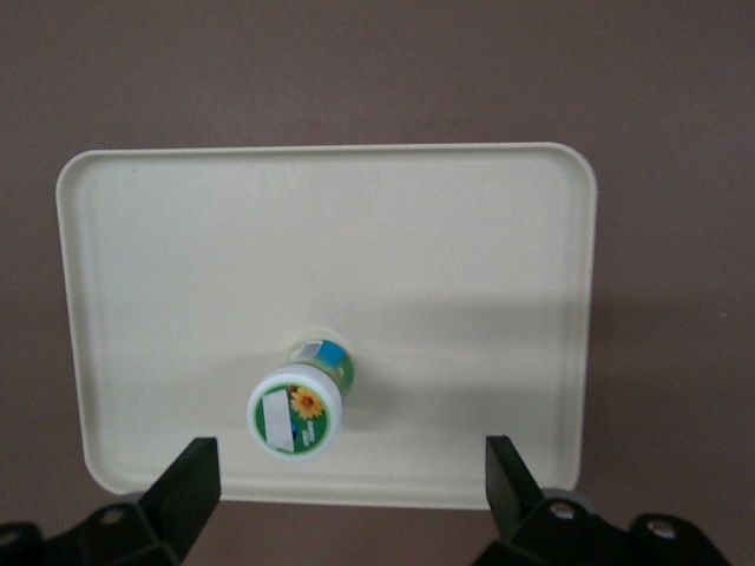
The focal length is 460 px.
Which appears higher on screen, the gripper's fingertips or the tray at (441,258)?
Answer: The tray at (441,258) is higher in the 2D image.
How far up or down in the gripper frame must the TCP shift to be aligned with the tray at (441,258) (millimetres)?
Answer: 48mm up relative to the gripper axis.
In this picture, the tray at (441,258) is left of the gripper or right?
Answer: I'm going with right.
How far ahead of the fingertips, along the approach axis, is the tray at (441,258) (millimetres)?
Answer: Still 183mm.
